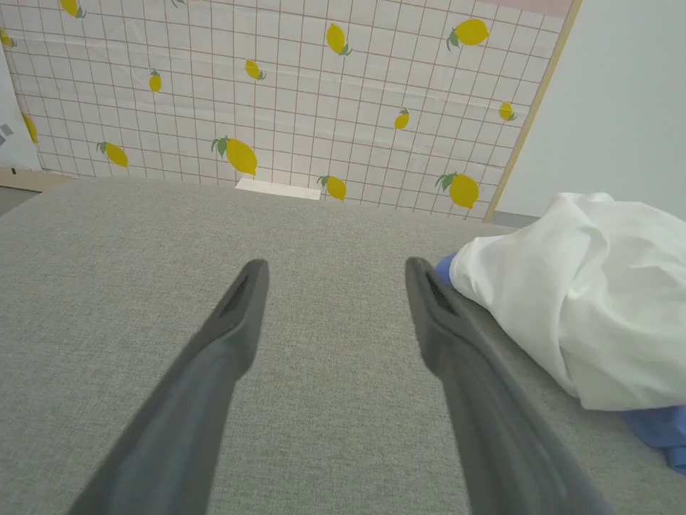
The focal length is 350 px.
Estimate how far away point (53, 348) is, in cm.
20.8
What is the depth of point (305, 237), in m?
0.335
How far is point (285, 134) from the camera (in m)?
0.857
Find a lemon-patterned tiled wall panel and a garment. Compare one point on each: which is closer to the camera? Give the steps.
Lemon-patterned tiled wall panel: pixel (295, 93), depth ~ 80.2 cm
Garment: pixel (602, 322), depth ~ 18.9 cm
Compare the depths: 18.9 < 80.2
Answer: garment
